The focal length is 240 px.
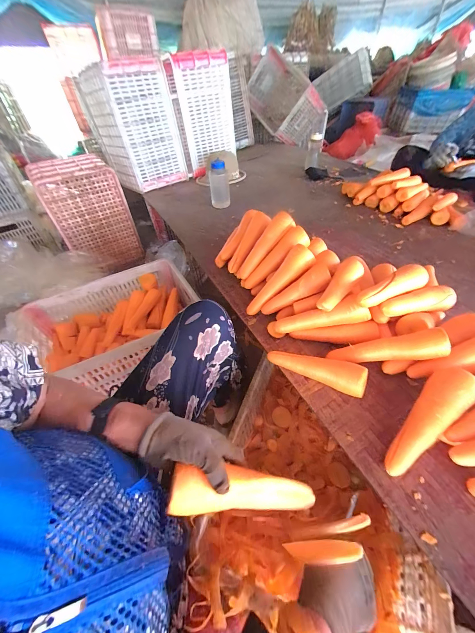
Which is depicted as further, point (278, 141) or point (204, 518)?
point (278, 141)

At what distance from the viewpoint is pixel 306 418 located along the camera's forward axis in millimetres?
632

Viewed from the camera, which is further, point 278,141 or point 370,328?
point 278,141

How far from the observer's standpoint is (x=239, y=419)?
0.514 meters

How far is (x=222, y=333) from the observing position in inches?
18.76

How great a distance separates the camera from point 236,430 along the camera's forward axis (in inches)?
19.87

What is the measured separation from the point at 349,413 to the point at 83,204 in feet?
4.362

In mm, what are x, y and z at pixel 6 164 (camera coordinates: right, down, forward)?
(-1102, -726, 1146)

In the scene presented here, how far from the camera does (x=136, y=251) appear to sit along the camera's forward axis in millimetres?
1369

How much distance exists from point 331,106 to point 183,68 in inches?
66.49

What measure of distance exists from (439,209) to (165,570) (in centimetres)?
116.4

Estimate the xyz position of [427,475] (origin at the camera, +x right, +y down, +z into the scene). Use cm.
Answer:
(28.9, 24.2, 36.5)

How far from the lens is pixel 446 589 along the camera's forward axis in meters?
0.318

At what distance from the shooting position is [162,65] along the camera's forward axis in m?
1.062

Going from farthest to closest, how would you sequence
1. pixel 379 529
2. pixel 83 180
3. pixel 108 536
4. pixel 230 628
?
pixel 83 180, pixel 379 529, pixel 230 628, pixel 108 536

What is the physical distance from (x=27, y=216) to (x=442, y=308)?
1803mm

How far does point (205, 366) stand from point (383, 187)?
0.996m

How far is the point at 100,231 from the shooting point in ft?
3.962

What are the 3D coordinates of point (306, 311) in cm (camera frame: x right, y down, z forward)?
(15.2, -1.1, 53.2)

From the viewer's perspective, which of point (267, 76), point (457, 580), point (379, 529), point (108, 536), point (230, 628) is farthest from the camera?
point (267, 76)

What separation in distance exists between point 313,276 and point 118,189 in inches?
42.74

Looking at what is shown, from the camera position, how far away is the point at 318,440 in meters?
0.605
